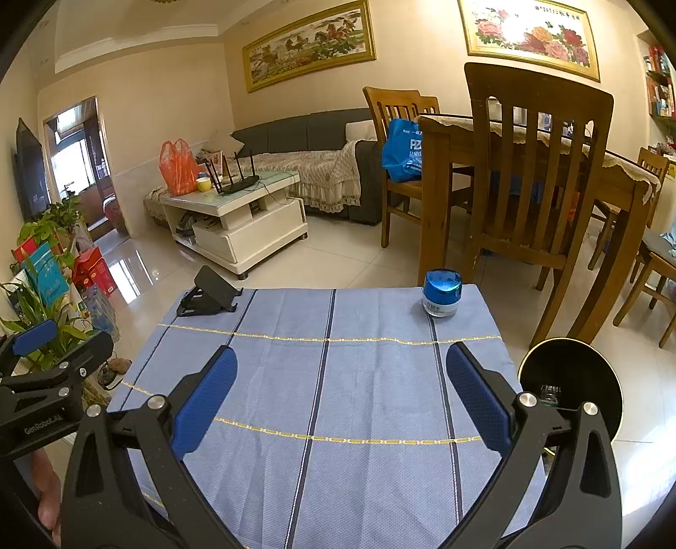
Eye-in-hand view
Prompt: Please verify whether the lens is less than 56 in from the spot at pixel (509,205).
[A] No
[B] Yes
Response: [B]

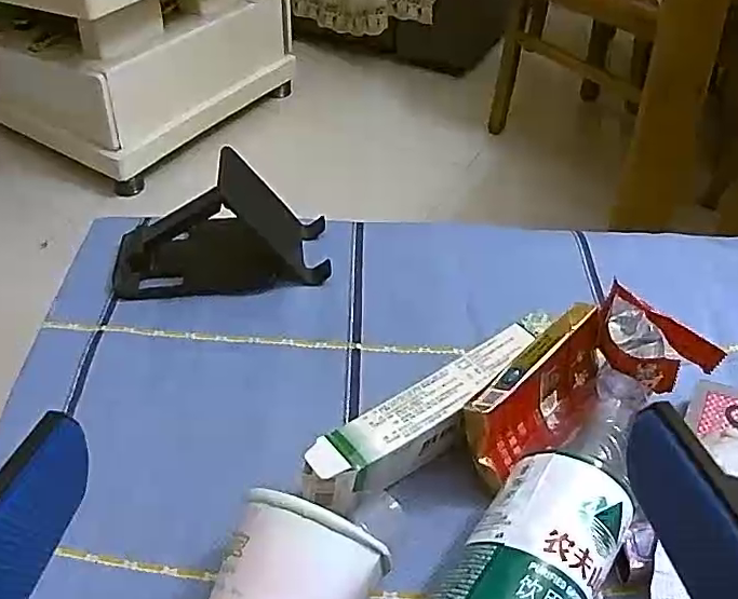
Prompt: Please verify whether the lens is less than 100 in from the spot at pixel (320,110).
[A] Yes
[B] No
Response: [A]

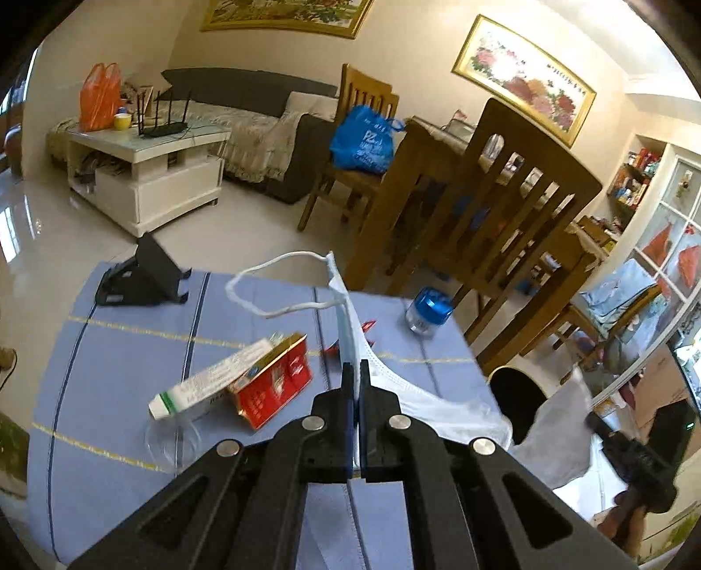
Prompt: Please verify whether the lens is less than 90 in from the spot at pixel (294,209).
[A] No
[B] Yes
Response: [B]

